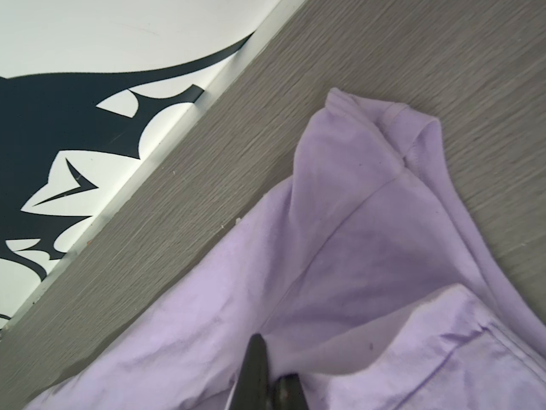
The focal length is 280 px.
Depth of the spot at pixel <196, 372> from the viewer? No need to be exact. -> It's roughly 12 in from the lens.
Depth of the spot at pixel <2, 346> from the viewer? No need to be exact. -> It's roughly 20 in from the lens.
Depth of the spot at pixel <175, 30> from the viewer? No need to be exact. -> It's roughly 9 in from the lens.
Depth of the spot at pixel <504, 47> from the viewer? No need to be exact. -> It's roughly 7 in from the lens.
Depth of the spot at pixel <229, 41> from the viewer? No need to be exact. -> It's roughly 11 in from the lens.
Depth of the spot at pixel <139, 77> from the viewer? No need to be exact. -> It's roughly 10 in from the lens.
